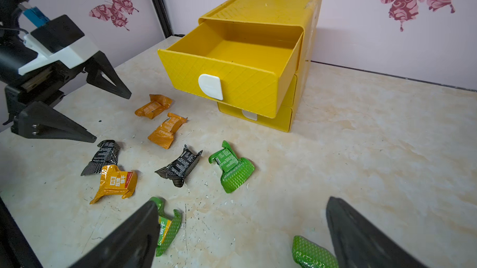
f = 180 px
- For this frame, decide whether the end effector is aligned with the yellow plastic drawer chest at 228,74 to within 2 cm.
- no
- Say how far the tool tip is from the black cookie packet at 179,169. (Unit: cm) Round it.
- ~28 cm
- Robot, how far forward along the gripper's pointing direction is the yellow plastic drawer chest at 228,74 from your fingertips? (Unit: cm) Round it.
- ~15 cm
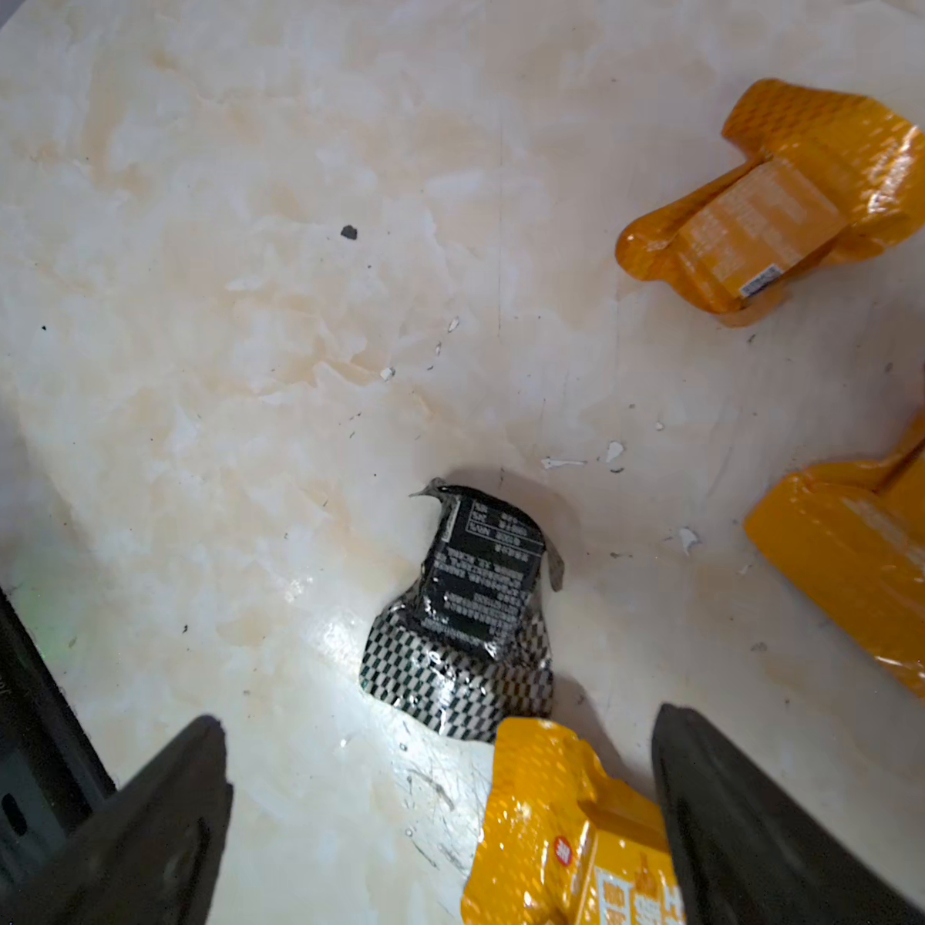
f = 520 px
- For this frame, decide whether the end effector is aligned with the black cookie packet at 458,663 to within 3 cm.
- no
- Robot, how far forward along the gripper's pointing direction is the black cookie packet at 458,663 from your fingertips? (Unit: cm) Round it.
- ~6 cm
